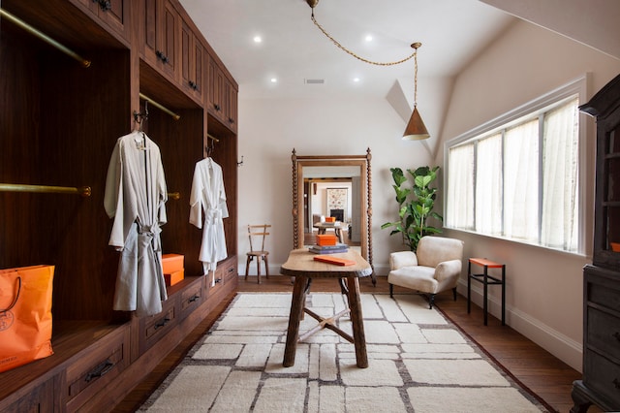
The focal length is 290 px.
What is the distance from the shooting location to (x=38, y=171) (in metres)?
1.81

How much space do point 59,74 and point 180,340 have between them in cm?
216

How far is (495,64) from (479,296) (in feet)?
8.59

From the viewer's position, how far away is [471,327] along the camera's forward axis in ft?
9.21

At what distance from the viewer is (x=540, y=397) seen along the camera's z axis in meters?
1.77

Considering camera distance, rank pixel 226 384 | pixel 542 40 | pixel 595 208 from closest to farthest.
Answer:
1. pixel 595 208
2. pixel 226 384
3. pixel 542 40

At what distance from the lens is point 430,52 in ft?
11.1

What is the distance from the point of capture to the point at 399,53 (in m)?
3.38

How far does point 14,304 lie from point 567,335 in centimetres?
345

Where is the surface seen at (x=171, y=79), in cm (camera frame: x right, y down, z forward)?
(-114, -105, 238)

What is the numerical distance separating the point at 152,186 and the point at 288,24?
2031mm

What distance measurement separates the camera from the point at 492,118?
125 inches

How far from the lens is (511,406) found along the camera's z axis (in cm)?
168

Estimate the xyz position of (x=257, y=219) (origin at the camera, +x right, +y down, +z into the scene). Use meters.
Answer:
(-0.90, 0.22, 4.90)

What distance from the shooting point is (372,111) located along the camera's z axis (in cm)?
480

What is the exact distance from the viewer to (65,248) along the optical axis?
1.79m

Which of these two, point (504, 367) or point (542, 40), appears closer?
point (504, 367)

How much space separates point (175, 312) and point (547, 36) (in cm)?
385

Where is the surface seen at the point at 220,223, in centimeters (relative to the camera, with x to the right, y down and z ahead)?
(-101, 19, 323)

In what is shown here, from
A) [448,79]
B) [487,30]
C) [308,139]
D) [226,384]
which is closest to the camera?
[226,384]

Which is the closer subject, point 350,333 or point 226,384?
point 226,384

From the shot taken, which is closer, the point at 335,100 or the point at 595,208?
the point at 595,208

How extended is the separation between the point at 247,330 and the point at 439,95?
3.99m
